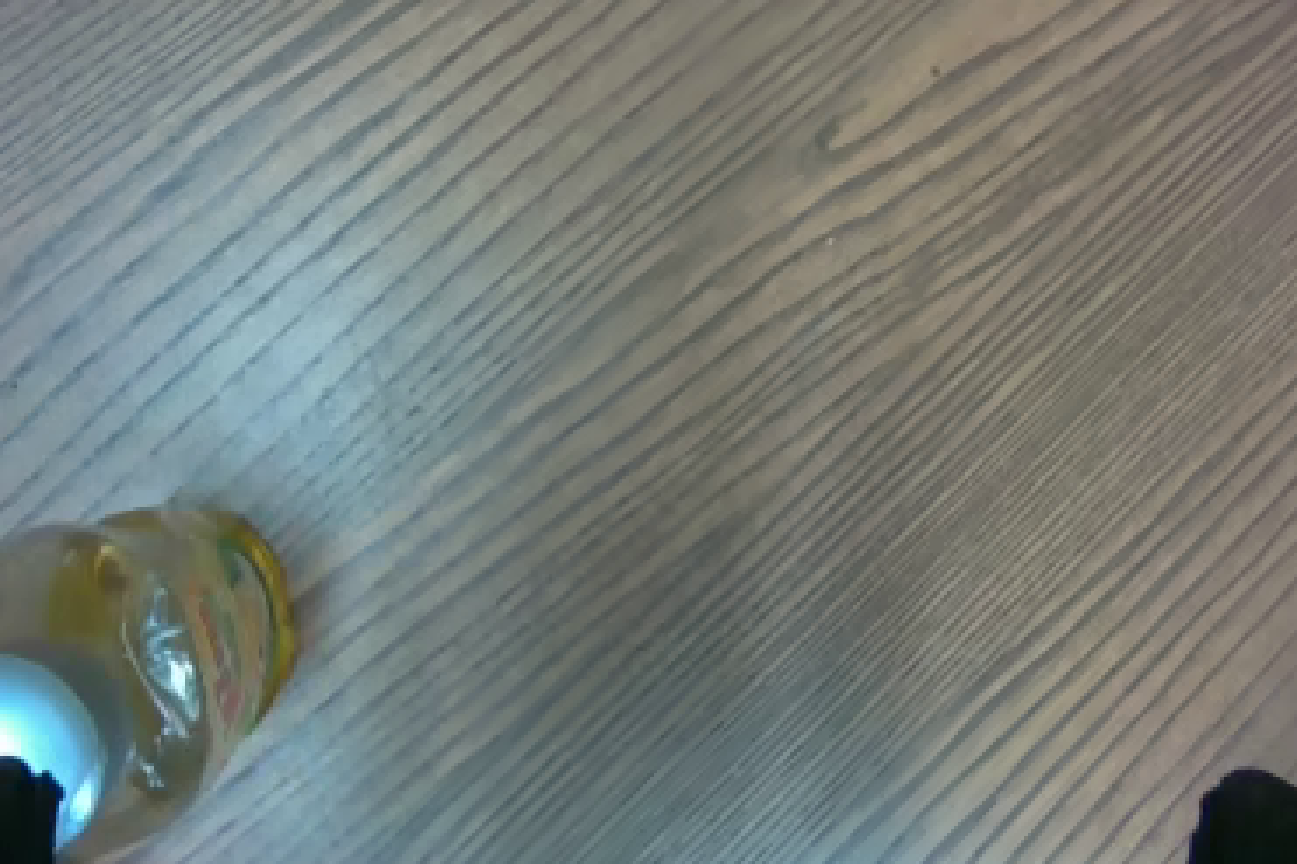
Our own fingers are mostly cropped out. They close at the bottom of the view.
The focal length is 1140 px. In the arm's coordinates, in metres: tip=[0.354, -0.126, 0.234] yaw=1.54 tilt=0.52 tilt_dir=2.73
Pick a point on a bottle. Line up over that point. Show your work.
Bottle: pixel (110, 638)
Where the gripper would land: (485, 570)
Gap right in the picture ≈ -0.069 m
Gap up in the picture ≈ 0.001 m
Picture right, in the arm's axes = (cos(yaw), sin(yaw)) = (cos(1.54), sin(1.54)) = (0.031, 1.000)
Picture up, in the arm's axes = (-sin(yaw), cos(yaw)) = (-1.000, 0.031)
Move = gap right · picture right + gap up · picture up = -0.069 · (0.031, 1.000) + 0.001 · (-1.000, 0.031) = (-0.003, -0.069) m
Target = tip + move = (0.354, -0.126) + (-0.003, -0.069) = (0.351, -0.195) m
Distance to move = √((-0.003)² + (-0.069)²) = 0.069 m
Already lined up (within 0.02 m)? 0.069 ≥ 0.02, so no
